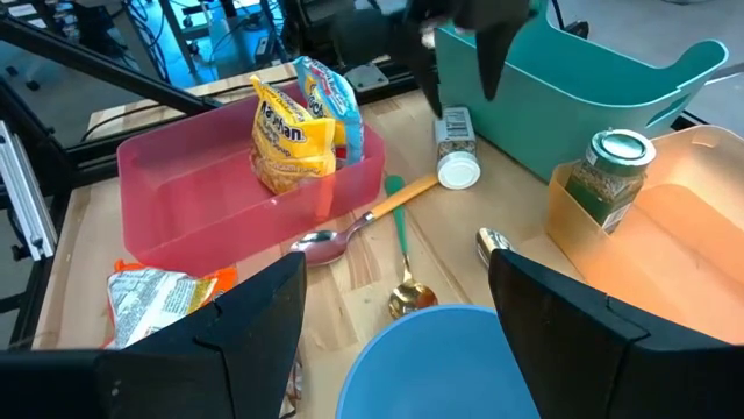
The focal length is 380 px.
Quick sanity check: is the orange tray at column 665, row 265 closer than 51 centimetres to the end effector tips? (Y/N)
Answer:
Y.
how much do we shift the wrist sideways to center the fingers on the spice jar at column 608, row 175
Answer:
Probably 17.1 centimetres to the right.
Quick check: fingertips to the spice jar at column 608, row 175, along the approach axis, how far?
Answer:
Something like 18.2 centimetres.
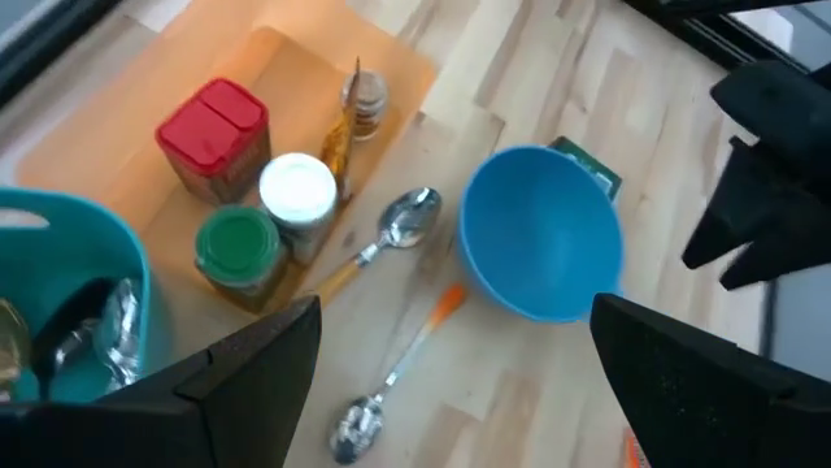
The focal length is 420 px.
Quick sanity check: is the orange-handled utensil at column 356, row 429 closer than 53 centimetres to the end effector tips? (Y/N)
Answer:
Y.
how much do we shift the wrist sideways to center the fingers on the small red box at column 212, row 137
Answer:
Probably 14.5 centimetres to the left.
Quick check: fingertips to the small red box, along the approach axis, how far?
Answer:
Something like 18.0 centimetres.
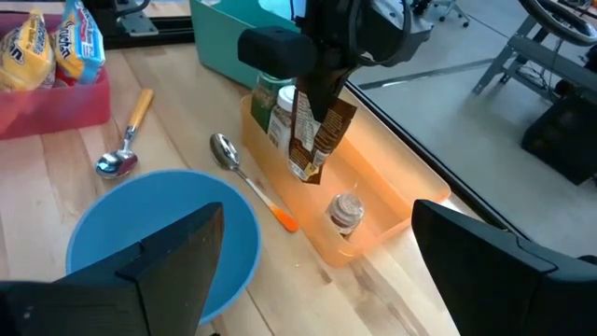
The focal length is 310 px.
Quick sanity check: is the spoon handle at column 284, row 218 closer than 10 centimetres to the end effector tips? (Y/N)
Answer:
N.
how much do we shift the wrist sideways to center the fingers on the yellow packet at column 28, row 62
Answer:
Probably 30.4 centimetres to the left.
Quick check: fingertips to the yellow packet at column 28, row 62, along the approach axis, how far?
Answer:
Something like 25.1 centimetres.
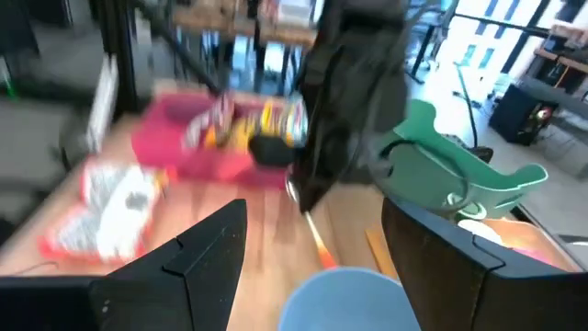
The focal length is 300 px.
Quick sanity check: is the teal bin at column 427, row 176 closer than 70 centimetres to the end effector tips? (Y/N)
Answer:
Y.
